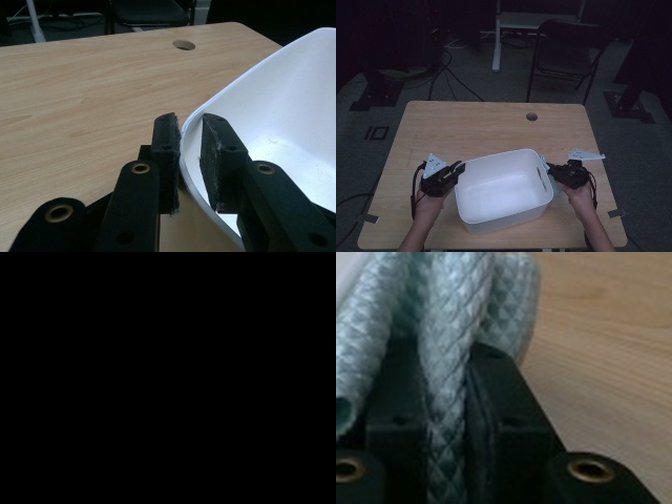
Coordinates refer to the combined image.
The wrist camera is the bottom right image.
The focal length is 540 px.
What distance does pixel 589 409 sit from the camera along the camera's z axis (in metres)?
0.244

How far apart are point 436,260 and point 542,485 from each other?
0.165 ft

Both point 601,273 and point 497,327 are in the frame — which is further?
point 601,273

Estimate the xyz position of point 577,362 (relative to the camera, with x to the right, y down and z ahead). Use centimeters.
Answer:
(3.2, -0.8, 26.1)

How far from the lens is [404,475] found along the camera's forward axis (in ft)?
0.250

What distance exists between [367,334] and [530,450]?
0.034m

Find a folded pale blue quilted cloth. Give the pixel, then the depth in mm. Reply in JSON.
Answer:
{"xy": [440, 263], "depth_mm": 102}

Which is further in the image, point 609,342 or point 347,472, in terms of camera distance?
point 609,342

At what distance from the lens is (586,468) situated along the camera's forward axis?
7.5cm

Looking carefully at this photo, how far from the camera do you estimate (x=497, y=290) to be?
0.391ft

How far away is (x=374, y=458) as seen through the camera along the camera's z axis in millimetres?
72

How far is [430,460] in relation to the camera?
90 millimetres

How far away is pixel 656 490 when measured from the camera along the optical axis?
0.216 meters

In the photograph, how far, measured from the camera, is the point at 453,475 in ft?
0.294

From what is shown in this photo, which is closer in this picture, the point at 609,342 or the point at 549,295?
the point at 609,342

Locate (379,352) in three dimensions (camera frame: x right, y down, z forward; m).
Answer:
(-0.022, -0.004, 0.091)

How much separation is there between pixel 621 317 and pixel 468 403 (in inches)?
7.66

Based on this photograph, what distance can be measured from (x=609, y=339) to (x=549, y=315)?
0.033m
